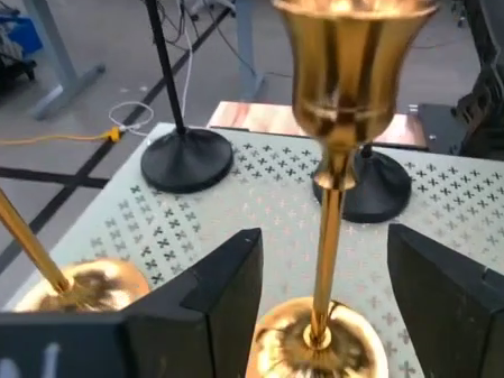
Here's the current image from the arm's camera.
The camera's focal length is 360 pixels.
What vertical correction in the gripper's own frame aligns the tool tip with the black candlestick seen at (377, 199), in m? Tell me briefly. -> It's 0.037 metres down.
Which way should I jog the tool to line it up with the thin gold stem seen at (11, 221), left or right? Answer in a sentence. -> In this image, the thin gold stem seen at (11, 221) sits on the gripper's left.
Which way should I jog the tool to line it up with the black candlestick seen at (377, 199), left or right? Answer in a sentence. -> In this image, the black candlestick seen at (377, 199) sits on the gripper's right.
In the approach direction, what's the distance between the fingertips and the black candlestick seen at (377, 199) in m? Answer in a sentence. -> The gripper's remaining advance to be level with the black candlestick seen at (377, 199) is 0.121 metres.
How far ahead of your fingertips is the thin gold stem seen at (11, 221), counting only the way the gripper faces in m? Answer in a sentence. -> The axial distance from the jaws to the thin gold stem seen at (11, 221) is 0.025 metres.
